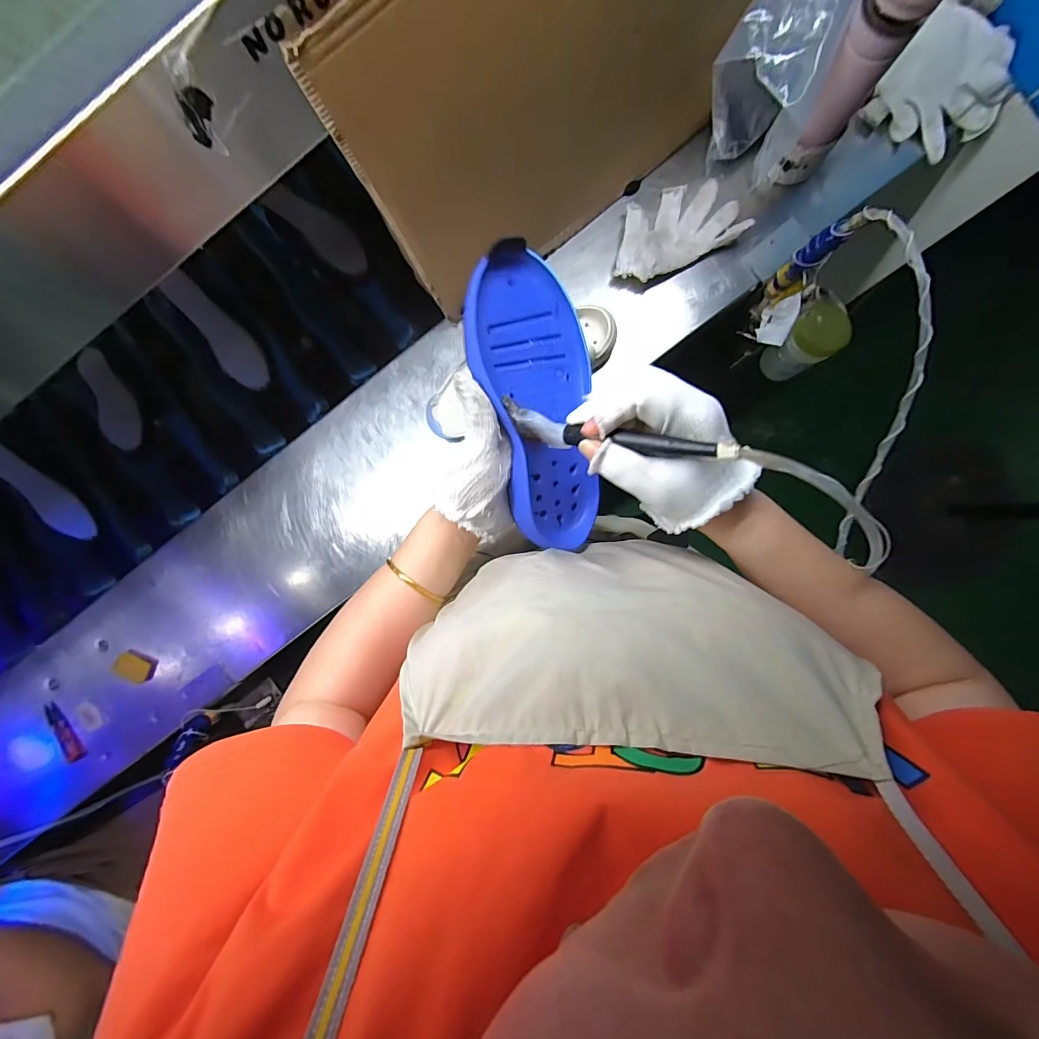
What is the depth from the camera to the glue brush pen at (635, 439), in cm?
28.9
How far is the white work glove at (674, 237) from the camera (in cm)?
59.8
